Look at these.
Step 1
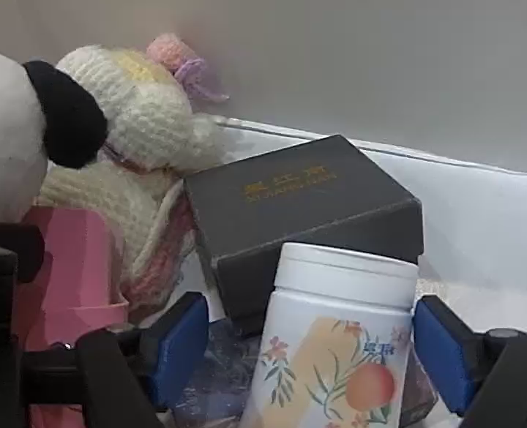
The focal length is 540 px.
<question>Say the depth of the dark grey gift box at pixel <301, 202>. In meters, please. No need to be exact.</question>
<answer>0.20m</answer>
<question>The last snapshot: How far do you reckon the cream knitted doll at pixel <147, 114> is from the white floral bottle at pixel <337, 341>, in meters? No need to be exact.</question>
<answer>0.14m</answer>
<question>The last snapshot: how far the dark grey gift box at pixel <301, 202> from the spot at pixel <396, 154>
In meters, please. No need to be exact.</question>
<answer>0.10m</answer>
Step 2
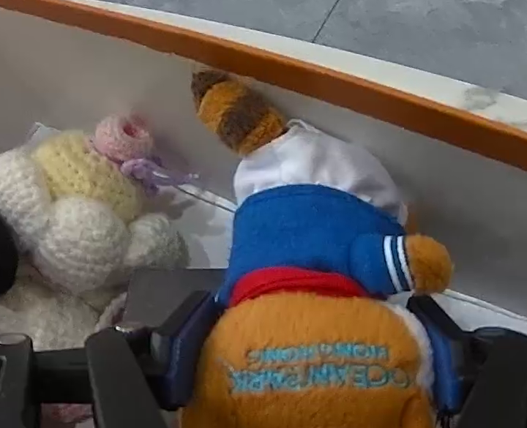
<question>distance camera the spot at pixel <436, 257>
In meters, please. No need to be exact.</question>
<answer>0.12m</answer>
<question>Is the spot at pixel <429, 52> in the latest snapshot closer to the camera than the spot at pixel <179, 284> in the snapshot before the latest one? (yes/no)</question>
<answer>no</answer>
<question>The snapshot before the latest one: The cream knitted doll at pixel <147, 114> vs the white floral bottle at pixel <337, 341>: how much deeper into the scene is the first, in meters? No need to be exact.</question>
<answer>0.10m</answer>
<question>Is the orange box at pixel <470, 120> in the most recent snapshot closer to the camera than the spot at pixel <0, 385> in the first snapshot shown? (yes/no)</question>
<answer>no</answer>
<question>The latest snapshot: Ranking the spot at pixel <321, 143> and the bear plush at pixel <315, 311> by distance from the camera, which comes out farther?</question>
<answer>the spot at pixel <321, 143></answer>
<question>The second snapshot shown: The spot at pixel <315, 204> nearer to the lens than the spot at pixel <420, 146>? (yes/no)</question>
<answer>yes</answer>
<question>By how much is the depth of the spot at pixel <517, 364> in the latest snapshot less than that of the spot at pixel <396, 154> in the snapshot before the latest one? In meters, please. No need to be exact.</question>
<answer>0.19m</answer>
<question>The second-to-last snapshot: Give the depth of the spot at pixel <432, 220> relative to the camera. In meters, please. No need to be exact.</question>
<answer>0.25m</answer>
